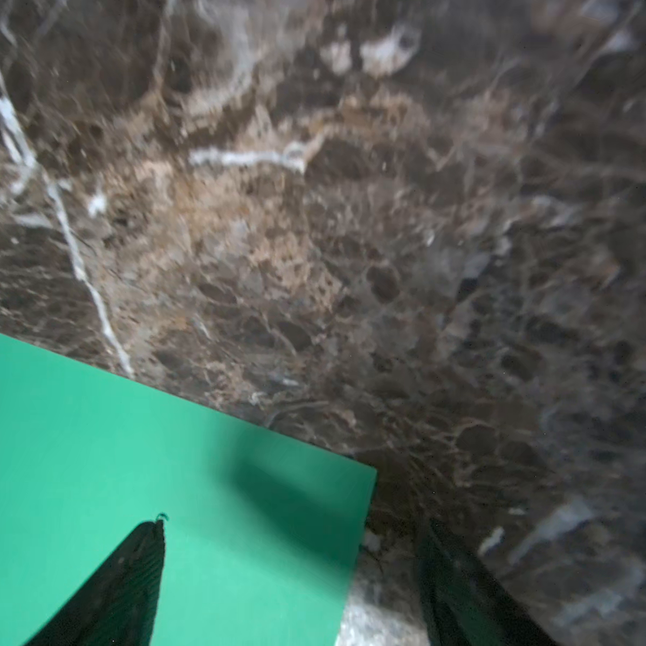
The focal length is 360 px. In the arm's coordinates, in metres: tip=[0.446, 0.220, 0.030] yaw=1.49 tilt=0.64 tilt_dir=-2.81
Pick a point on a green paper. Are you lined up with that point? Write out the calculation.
Green paper: at (34, 451)
Where the gripper would land if lowered straight down: (296, 519)
Offset right in the picture ≈ -0.101 m
Offset up in the picture ≈ 0.012 m
Picture right, in the arm's axes = (cos(yaw), sin(yaw)) = (cos(1.49), sin(1.49)) = (0.081, 0.997)
Picture up, in the arm's axes = (-sin(yaw), cos(yaw)) = (-0.997, 0.081)
Move = offset right × picture right + offset up × picture up = -0.101 × (0.081, 0.997) + 0.012 × (-0.997, 0.081) = (-0.020, -0.100) m
Goal = tip + move = (0.446, 0.220) + (-0.020, -0.100) = (0.426, 0.120) m
Length of the move = √((-0.020)² + (-0.100)²) = 0.102 m
Lined up (within 0.02 m)? 0.102 ≥ 0.02, so no
